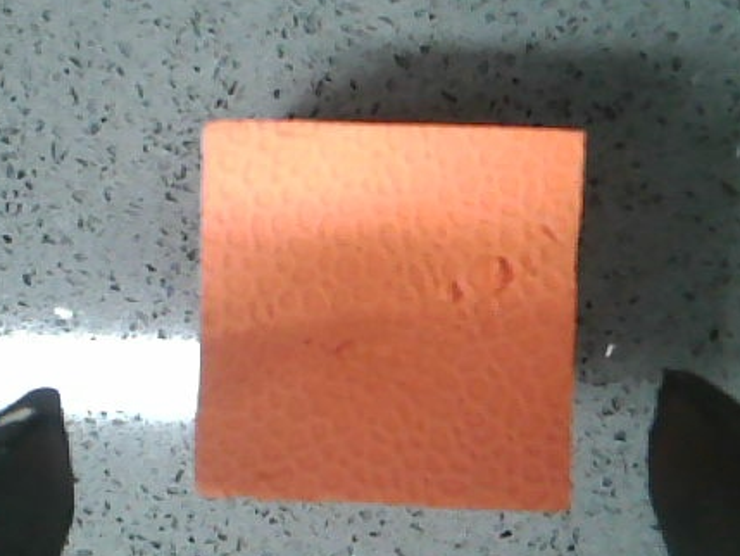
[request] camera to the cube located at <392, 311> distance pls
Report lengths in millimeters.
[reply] 133 mm.
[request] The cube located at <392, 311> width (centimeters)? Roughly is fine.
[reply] 6 cm.
